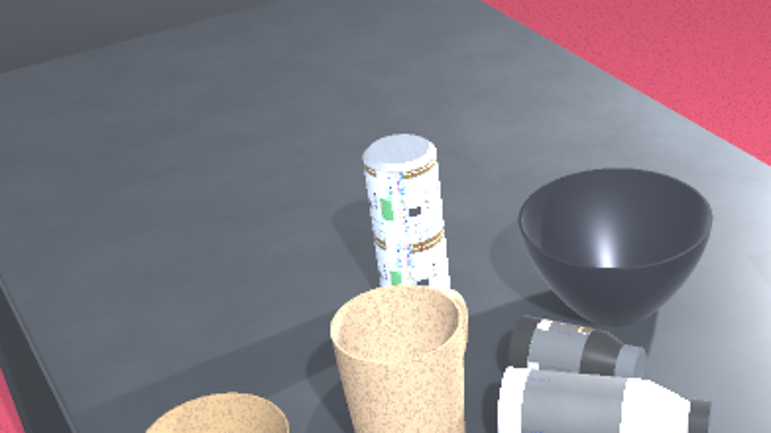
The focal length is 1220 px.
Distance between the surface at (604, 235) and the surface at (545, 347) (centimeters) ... 16.1
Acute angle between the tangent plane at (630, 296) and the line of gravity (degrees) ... 23
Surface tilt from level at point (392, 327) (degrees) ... 87
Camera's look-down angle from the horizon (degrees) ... 31
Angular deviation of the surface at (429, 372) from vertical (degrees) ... 3
